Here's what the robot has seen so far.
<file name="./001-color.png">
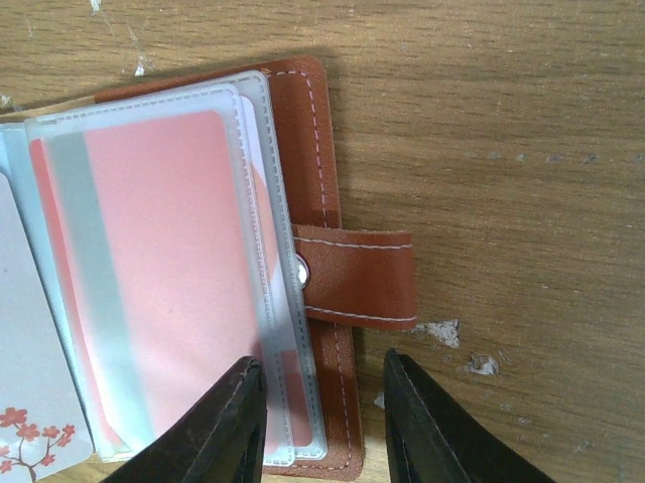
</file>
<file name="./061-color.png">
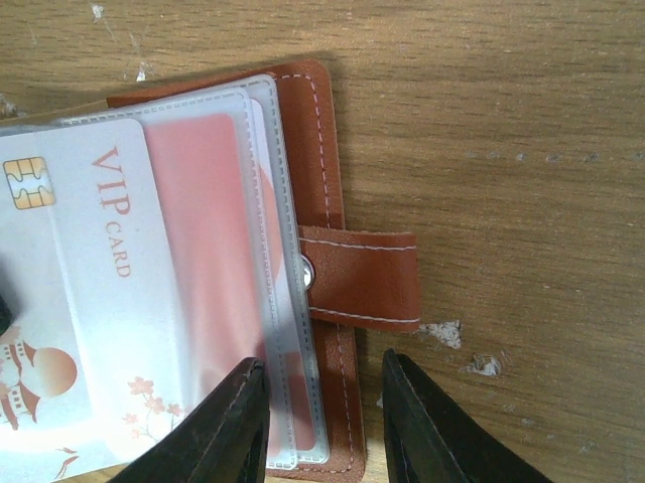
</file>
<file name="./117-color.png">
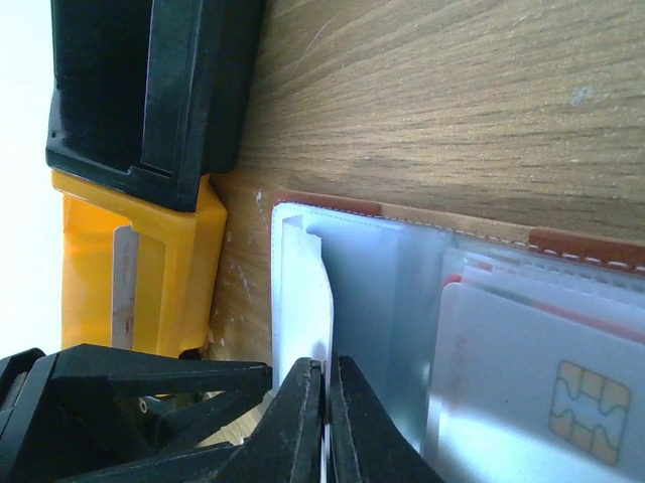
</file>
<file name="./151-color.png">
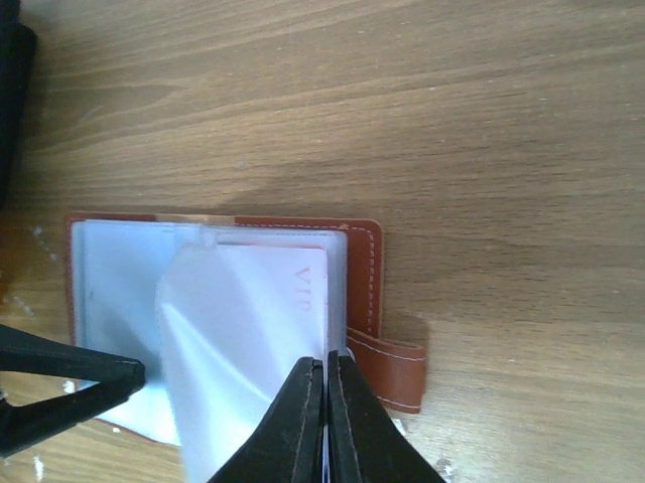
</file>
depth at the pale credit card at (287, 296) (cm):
13
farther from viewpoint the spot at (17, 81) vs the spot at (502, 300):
spot at (17, 81)
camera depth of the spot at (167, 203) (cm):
17
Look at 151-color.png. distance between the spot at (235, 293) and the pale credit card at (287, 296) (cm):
2
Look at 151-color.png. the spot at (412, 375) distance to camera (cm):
13
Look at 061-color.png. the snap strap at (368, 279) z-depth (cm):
8
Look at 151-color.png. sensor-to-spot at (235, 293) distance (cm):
14
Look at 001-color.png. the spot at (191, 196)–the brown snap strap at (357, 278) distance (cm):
4
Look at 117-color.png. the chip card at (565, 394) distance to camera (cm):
6
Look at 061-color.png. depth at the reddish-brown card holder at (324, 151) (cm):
9
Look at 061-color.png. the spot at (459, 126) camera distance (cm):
9
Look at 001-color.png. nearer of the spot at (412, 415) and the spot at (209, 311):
spot at (412, 415)
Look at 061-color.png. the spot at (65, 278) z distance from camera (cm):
10
